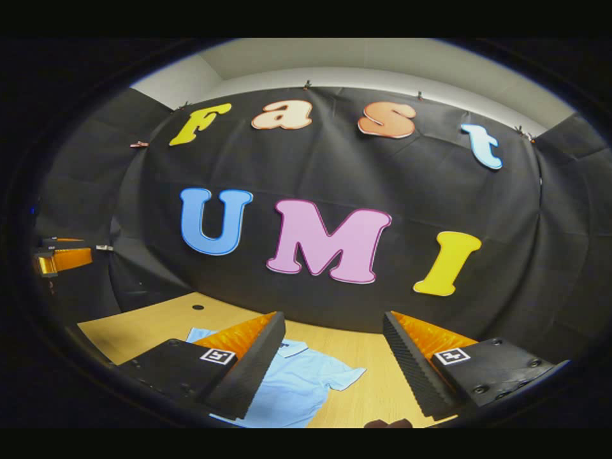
Which one is closer up, the surface at (419, 143) or the surface at (306, 344)?

The surface at (419, 143).

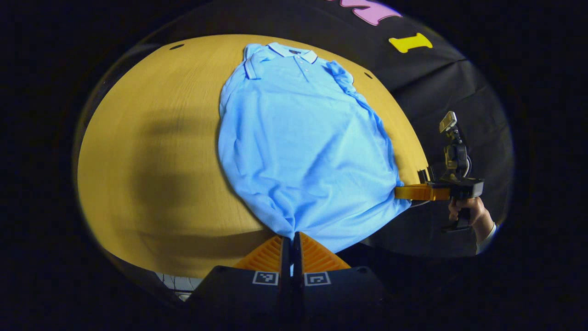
Which one is closer up, the surface at (326, 157) or the surface at (342, 81)?

The surface at (326, 157).

